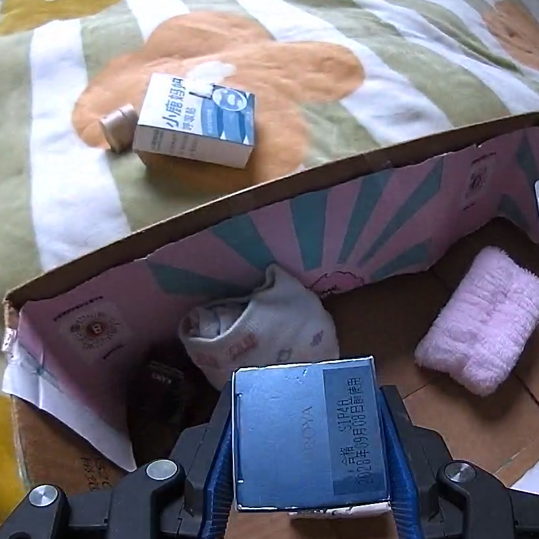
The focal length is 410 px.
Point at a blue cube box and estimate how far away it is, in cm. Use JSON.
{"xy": [305, 435], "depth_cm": 9.3}
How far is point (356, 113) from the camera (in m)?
0.33
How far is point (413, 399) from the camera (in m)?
0.21
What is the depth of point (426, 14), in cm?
43.3
